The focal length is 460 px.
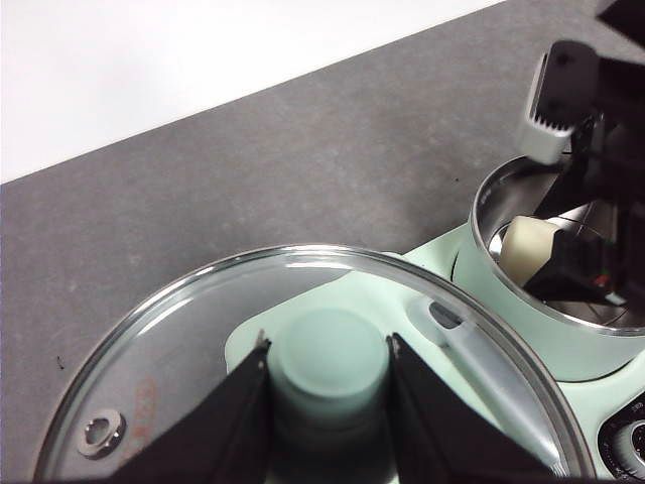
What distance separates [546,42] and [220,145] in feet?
1.712

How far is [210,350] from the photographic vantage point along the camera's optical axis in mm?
166

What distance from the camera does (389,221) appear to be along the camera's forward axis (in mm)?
510

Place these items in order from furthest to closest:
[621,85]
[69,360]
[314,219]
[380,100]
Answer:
[380,100] > [314,219] > [69,360] > [621,85]

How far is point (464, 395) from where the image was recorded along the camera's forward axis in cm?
15.3

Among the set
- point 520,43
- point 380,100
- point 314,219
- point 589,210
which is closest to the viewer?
point 589,210

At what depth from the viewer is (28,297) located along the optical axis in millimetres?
463

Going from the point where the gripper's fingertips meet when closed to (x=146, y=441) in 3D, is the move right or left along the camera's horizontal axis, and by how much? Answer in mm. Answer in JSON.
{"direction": "left", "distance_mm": 56}

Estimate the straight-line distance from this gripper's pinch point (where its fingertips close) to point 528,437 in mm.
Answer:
72

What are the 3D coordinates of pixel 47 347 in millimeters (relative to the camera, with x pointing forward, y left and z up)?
(431, 264, -98)

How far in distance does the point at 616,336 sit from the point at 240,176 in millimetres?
423

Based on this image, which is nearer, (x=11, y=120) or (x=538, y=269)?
(x=538, y=269)

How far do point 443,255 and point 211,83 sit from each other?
401mm

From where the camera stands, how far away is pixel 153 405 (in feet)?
0.501

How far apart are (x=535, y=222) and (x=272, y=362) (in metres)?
0.291

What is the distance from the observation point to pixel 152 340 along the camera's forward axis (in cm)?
16.2

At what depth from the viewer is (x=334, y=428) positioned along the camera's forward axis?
0.106m

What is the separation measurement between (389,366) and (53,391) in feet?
1.338

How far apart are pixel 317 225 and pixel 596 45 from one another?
53.9 cm

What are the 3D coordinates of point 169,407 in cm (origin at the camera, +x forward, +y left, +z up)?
(15.5, 5.4, -5.6)

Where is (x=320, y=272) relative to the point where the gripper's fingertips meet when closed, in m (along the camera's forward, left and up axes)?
(0.066, 0.005, 0.017)

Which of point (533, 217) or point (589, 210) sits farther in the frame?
point (533, 217)

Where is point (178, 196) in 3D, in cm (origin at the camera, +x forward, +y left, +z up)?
(54.3, 17.9, 5.5)

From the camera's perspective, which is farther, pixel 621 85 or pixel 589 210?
pixel 589 210

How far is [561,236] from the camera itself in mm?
287

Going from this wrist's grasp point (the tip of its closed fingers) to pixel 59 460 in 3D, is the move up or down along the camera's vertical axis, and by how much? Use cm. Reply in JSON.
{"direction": "down", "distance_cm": 3.3}

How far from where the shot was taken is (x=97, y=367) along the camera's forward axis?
0.150 meters
